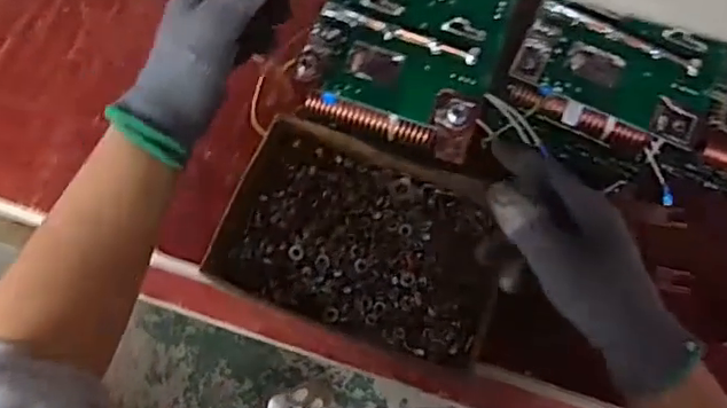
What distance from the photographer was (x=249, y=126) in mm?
550

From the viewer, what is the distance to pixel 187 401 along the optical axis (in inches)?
54.30

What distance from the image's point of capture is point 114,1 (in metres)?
0.596

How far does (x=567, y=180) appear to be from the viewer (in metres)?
0.398

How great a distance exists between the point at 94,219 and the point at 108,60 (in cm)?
23.2

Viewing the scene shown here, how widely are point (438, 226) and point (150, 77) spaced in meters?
0.245

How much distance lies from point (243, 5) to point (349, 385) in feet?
3.795

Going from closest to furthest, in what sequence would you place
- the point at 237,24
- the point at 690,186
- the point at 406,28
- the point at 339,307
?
the point at 237,24, the point at 406,28, the point at 339,307, the point at 690,186

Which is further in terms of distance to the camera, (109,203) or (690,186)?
(690,186)

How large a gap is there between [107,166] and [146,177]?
0.024 metres

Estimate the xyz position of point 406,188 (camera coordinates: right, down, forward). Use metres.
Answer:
(0.034, -0.012, 0.514)

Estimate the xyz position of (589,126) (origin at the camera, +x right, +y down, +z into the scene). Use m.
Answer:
(0.159, -0.054, 0.450)

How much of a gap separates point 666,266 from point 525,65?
0.222 metres

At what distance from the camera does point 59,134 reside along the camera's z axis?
558mm

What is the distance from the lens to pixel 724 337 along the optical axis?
503 mm

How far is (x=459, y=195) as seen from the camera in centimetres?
51.7

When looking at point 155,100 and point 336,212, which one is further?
point 336,212

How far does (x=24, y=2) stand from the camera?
0.601m

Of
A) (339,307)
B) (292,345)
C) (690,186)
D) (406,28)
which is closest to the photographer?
(406,28)

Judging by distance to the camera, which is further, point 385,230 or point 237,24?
point 385,230

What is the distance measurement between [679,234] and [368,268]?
0.259 meters

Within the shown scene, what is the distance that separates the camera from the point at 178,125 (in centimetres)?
40.5

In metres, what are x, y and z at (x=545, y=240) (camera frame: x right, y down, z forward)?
(0.106, 0.021, 0.375)
